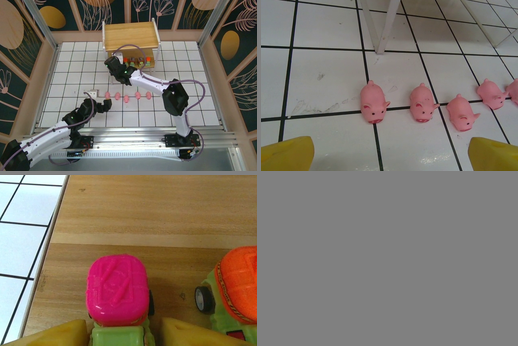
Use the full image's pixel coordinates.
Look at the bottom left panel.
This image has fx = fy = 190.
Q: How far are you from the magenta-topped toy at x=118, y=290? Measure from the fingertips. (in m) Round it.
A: Approximately 0.03 m.
